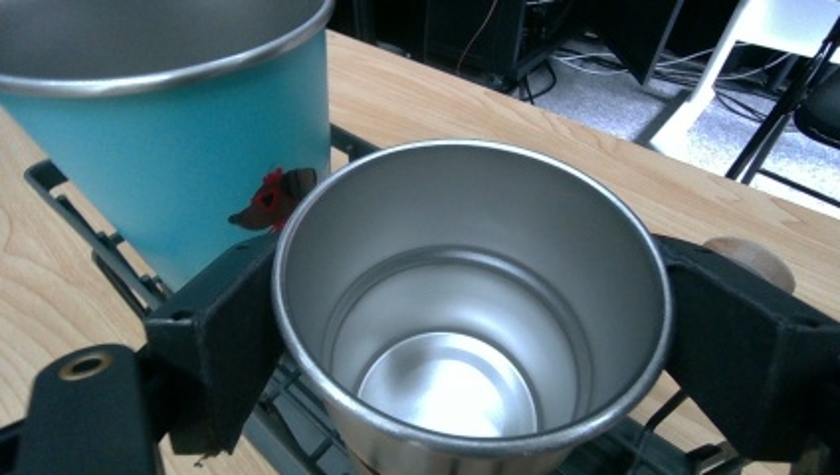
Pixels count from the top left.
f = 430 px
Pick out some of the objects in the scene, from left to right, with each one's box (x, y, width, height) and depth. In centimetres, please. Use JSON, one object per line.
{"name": "teal metal cup", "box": [0, 0, 333, 289], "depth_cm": 8.8}
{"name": "black computer tower", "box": [424, 0, 151, 81], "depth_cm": 143.5}
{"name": "round wooden knob", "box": [703, 238, 93, 55], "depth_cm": 26.9}
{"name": "black chair", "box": [725, 18, 115, 190], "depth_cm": 73.4}

